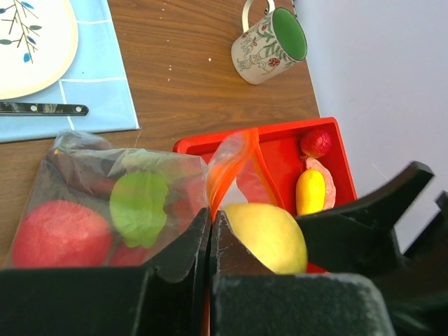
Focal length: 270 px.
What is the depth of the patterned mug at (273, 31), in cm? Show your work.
Actual size ≈ 14.0 cm
Opposite edges: (231, 54), (297, 19)
Apparent size = √((297 − 231)² + (54 − 19)²) = 75 px
Distance from the camera = focal length × actual size / apparent size = 270 × 14.0 / 75 = 50.4 cm
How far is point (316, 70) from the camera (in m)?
0.783
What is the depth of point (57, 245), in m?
0.239
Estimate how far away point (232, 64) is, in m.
0.540
